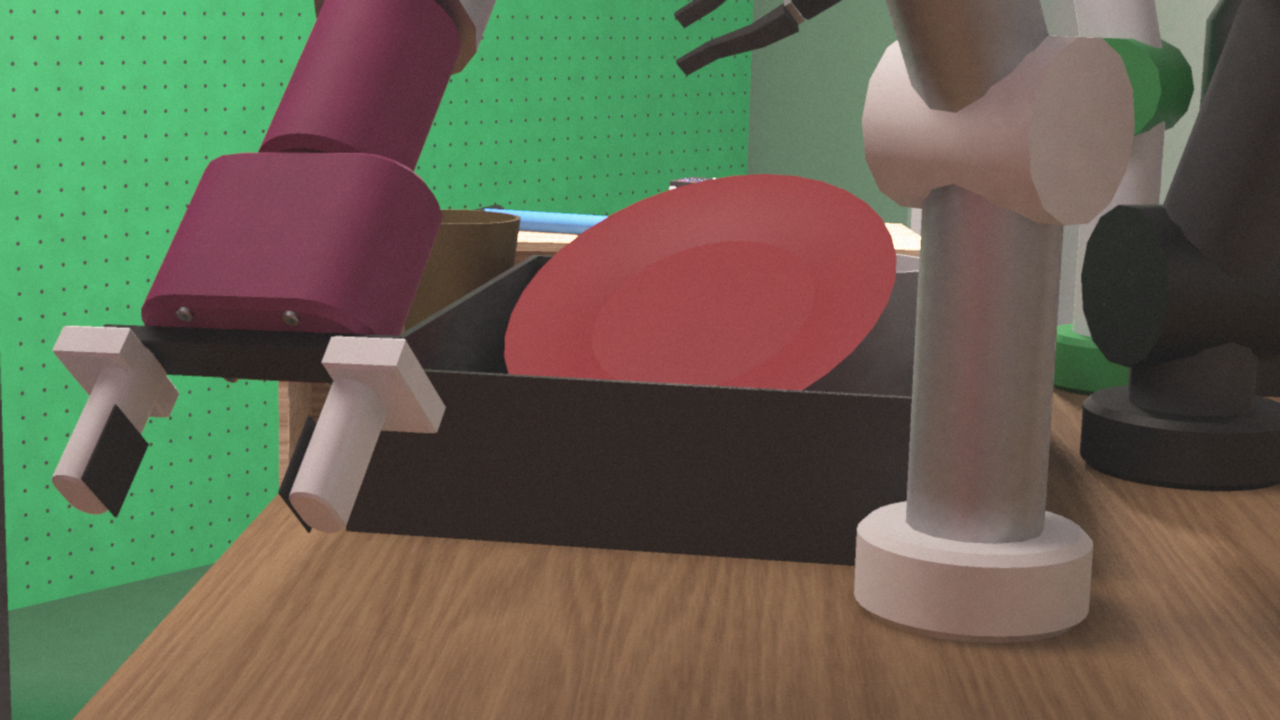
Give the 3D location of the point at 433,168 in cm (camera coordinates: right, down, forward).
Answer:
(-45.0, -41.7, 440.7)

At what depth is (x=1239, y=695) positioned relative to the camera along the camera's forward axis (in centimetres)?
72.2

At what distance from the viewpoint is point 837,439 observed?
0.864 m

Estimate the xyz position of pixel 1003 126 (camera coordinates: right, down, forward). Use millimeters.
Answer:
(132, -85, 736)

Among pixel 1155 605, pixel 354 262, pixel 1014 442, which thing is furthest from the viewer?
pixel 1155 605

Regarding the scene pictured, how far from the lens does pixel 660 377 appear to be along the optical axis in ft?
3.375

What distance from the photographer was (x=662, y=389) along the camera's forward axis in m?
0.872

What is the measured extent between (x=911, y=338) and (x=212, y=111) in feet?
10.103

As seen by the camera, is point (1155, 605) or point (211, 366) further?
point (1155, 605)

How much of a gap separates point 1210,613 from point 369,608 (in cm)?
33.8

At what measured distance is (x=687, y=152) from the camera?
5030mm

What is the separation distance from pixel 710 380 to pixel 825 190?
0.144 meters

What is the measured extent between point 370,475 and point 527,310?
21.4 cm

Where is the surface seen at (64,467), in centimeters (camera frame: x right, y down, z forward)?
(-15.7, 2.9, 55.3)

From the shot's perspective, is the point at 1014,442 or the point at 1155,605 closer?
the point at 1014,442

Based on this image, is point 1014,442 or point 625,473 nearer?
point 1014,442

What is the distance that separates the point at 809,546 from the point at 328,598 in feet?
0.686

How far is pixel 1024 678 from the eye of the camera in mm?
734

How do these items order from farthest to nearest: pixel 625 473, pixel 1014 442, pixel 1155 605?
pixel 625 473 → pixel 1155 605 → pixel 1014 442

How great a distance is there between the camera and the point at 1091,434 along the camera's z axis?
3.474ft

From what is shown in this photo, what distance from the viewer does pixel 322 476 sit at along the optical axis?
528 millimetres

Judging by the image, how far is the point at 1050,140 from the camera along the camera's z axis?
2.426ft

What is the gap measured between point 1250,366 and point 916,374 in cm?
32.1
